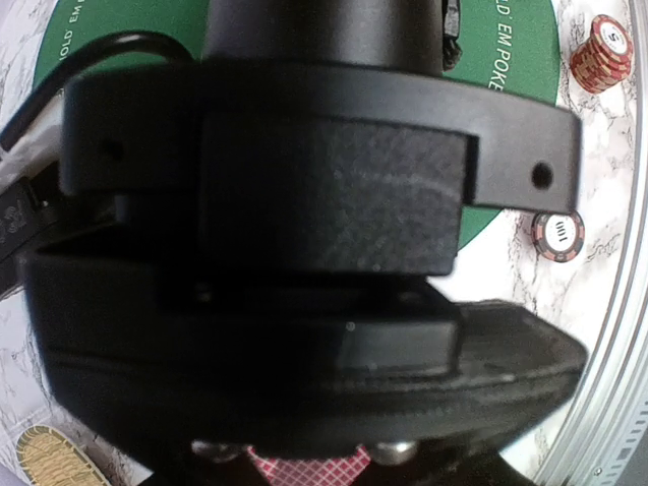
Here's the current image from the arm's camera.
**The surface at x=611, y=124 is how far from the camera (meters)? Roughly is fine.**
0.19m

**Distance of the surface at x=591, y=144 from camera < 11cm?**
No

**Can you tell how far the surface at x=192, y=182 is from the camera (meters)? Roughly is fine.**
0.03m

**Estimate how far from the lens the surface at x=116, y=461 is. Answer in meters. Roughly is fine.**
0.26m

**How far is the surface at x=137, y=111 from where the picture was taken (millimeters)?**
30mm

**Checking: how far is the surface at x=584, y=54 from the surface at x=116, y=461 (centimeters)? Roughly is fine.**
55cm

